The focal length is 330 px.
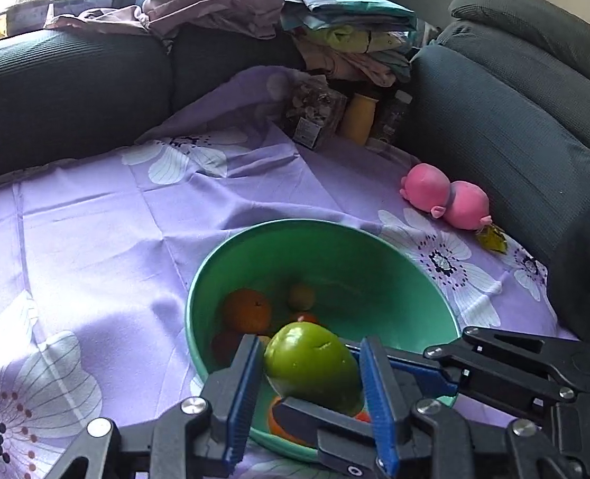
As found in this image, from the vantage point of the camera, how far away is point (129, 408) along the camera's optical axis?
18.1 cm

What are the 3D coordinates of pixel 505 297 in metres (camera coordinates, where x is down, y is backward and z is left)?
(0.085, -0.425, -0.328)

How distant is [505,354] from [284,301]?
211 mm

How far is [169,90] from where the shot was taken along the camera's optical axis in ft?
1.64

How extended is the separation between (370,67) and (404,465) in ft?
2.42

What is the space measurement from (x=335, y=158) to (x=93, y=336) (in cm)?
51.0

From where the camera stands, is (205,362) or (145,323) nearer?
(205,362)

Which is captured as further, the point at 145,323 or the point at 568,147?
the point at 568,147

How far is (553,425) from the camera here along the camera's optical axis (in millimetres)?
73

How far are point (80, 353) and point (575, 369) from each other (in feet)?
0.98

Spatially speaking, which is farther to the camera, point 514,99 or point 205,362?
point 514,99

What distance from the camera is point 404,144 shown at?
72.0 cm

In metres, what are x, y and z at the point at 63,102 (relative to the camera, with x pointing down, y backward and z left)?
(-0.219, -0.376, 0.361)

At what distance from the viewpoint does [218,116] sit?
0.54m

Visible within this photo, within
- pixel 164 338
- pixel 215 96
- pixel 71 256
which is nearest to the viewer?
pixel 164 338

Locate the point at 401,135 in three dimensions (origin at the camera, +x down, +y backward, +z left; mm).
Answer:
(-251, -717, -249)

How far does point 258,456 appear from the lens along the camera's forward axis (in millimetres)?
163

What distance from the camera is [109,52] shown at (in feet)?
1.31

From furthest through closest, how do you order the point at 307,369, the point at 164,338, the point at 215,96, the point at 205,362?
the point at 215,96
the point at 164,338
the point at 205,362
the point at 307,369

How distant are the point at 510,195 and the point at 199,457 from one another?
71.7 cm

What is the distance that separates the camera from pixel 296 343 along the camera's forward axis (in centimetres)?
10.9

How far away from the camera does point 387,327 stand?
0.29m

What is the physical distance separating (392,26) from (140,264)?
25.43 inches
